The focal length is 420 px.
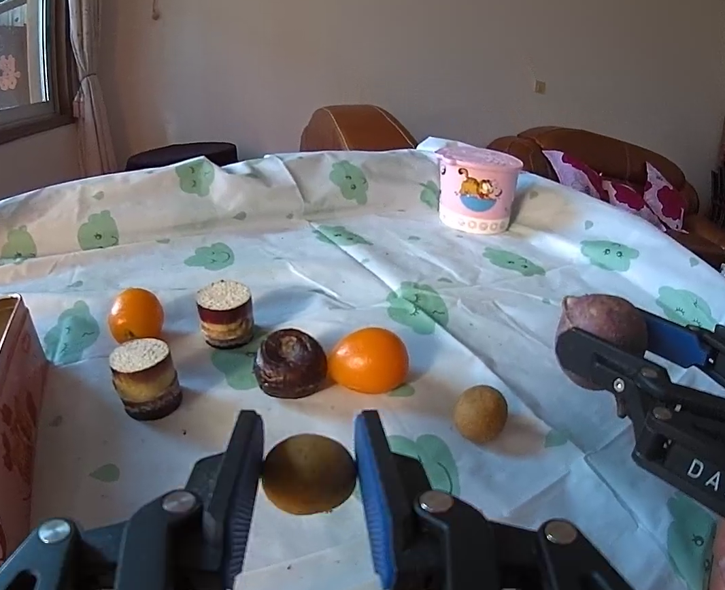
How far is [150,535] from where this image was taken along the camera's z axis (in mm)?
59

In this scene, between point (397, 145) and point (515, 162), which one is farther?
point (397, 145)

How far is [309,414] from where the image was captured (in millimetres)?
194

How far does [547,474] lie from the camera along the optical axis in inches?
6.49

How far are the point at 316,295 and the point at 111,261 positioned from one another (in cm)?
19.9

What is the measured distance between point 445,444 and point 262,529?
0.091 meters

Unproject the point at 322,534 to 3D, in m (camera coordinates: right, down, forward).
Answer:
(-0.013, 0.089, 0.136)

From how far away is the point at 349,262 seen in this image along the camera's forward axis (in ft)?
1.133

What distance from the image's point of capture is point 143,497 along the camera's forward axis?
0.449 ft

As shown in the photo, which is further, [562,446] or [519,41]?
[519,41]

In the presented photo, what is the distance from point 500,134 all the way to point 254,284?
2719mm

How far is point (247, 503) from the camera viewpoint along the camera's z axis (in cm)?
8.3

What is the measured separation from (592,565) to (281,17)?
8.645 feet

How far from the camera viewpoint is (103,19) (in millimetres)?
1688

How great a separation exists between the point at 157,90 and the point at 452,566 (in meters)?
2.688

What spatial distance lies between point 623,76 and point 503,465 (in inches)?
139.92

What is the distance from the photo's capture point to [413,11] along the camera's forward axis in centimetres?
211.7

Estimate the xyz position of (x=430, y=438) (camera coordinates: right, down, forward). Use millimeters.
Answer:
(33, 66, 185)

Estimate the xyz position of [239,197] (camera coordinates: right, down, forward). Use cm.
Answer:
(-12.7, -10.3, 41.5)

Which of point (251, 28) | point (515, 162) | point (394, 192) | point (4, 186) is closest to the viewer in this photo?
point (515, 162)

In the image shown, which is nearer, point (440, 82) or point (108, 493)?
point (108, 493)

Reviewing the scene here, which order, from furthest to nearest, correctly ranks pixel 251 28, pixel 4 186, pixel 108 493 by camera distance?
pixel 251 28
pixel 4 186
pixel 108 493

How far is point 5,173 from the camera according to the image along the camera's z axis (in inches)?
47.33
